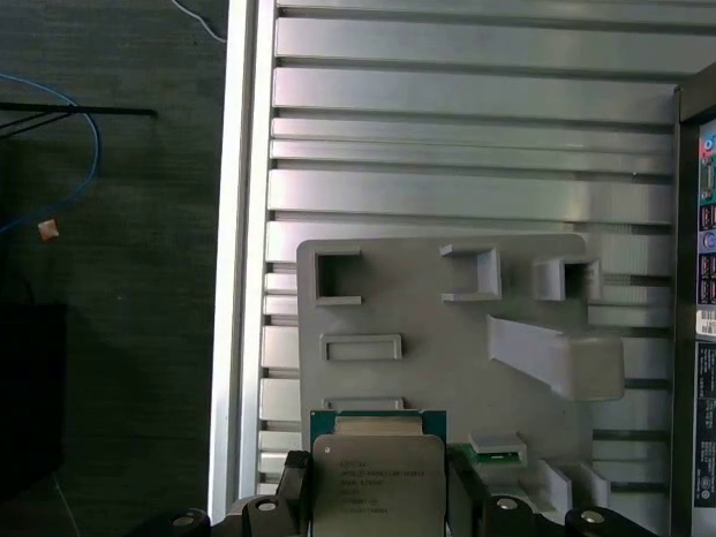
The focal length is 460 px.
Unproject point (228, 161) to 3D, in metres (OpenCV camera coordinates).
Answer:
(-0.099, -0.081, 0.350)

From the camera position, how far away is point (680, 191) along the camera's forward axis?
1.088ft

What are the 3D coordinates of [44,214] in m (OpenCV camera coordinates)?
(-0.829, -0.142, 1.202)

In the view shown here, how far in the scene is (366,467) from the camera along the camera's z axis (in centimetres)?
13.9

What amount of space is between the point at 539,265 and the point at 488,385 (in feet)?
0.316

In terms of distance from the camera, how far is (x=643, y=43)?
1.153 feet

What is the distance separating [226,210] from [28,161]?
3.876ft

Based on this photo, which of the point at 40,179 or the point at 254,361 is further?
the point at 40,179

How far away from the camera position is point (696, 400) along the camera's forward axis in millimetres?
325

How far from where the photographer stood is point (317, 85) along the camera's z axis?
1.155 ft

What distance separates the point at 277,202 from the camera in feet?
1.144

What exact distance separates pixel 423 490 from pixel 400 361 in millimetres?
200

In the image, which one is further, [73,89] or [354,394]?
[73,89]

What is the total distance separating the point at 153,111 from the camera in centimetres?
121.0

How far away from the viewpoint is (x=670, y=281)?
347 mm

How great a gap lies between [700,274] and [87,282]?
129.5 centimetres

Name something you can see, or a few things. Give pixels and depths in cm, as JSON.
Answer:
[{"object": "grey holder tray", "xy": [454, 339], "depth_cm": 33.8}, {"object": "cpu", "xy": [376, 486], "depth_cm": 13.9}]
